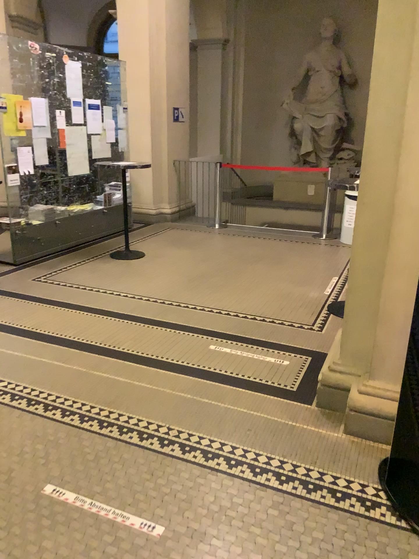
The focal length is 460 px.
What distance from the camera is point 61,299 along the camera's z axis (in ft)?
13.9

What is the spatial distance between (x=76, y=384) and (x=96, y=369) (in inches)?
8.3

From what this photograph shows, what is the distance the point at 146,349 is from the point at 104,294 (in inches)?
47.8

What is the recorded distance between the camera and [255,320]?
3834mm

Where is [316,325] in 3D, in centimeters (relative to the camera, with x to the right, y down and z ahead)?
(86, 41, 371)

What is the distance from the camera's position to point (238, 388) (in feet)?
9.30

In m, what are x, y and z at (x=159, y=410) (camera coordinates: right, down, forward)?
(-0.28, 0.77, 2.61)

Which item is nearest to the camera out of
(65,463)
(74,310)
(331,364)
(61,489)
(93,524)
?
(93,524)

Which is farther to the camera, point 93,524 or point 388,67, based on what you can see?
point 388,67

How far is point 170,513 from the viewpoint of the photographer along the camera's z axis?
1.91 m

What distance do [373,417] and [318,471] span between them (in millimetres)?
432

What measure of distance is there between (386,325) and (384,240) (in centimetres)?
43

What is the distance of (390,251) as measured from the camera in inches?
90.2

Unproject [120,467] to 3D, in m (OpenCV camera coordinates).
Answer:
(-0.41, 0.90, 2.17)

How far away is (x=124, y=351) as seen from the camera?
328 centimetres

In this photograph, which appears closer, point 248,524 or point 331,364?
point 248,524

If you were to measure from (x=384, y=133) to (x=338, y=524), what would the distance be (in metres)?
1.75

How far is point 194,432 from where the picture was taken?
2.42 m

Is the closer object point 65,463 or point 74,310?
point 65,463

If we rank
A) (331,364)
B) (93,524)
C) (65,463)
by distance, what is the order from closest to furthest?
(93,524)
(65,463)
(331,364)

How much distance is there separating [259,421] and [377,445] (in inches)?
23.8

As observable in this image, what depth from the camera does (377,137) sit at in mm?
2254

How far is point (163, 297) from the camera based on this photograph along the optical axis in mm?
4324
